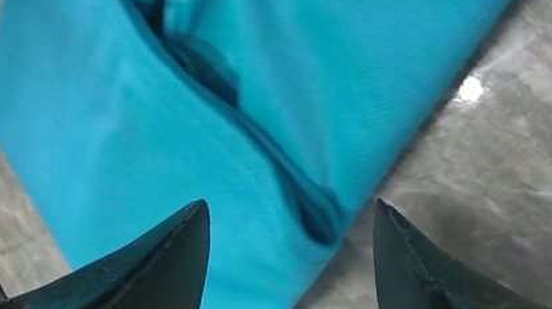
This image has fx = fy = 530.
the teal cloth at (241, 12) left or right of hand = left
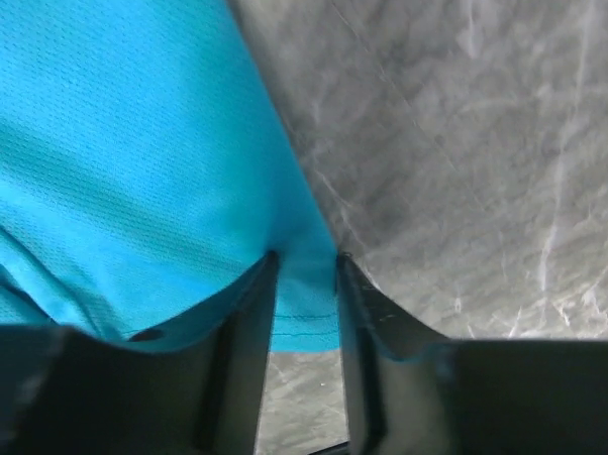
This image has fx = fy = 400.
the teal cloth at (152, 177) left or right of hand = left
